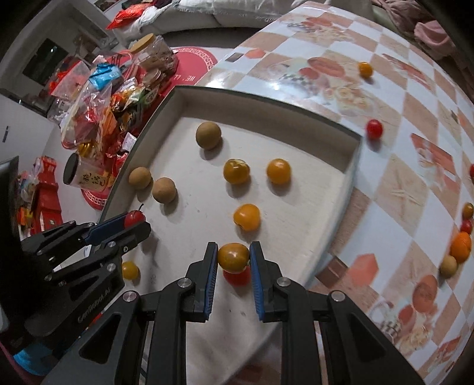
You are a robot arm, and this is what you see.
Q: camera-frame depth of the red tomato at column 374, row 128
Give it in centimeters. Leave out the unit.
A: 12.4
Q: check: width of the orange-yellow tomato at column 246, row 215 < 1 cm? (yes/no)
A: No
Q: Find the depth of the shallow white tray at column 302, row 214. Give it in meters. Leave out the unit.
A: 0.146
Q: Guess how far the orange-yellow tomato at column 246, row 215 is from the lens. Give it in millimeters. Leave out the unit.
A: 140
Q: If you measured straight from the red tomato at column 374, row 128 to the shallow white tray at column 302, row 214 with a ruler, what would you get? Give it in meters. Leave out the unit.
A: 0.113
